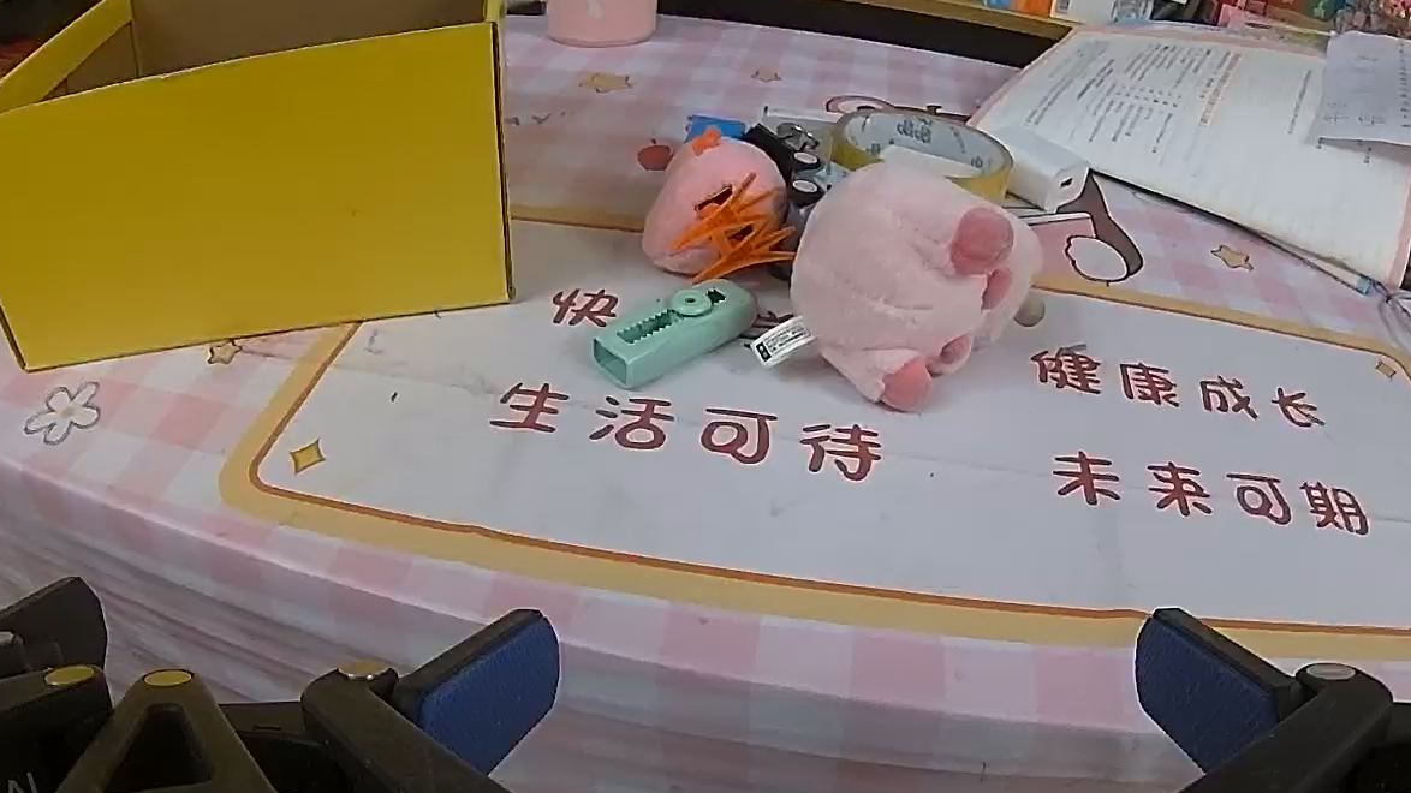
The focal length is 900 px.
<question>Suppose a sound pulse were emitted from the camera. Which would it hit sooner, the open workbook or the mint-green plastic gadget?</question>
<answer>the mint-green plastic gadget</answer>
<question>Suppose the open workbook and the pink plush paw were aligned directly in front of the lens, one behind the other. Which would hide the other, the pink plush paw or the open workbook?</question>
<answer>the pink plush paw</answer>
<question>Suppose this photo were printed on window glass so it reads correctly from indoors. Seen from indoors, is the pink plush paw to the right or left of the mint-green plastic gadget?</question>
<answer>right</answer>
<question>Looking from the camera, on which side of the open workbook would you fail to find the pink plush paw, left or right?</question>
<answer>right</answer>
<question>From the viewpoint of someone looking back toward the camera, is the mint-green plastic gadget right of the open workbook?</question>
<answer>yes</answer>
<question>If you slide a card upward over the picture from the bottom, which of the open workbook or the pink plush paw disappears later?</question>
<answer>the open workbook</answer>
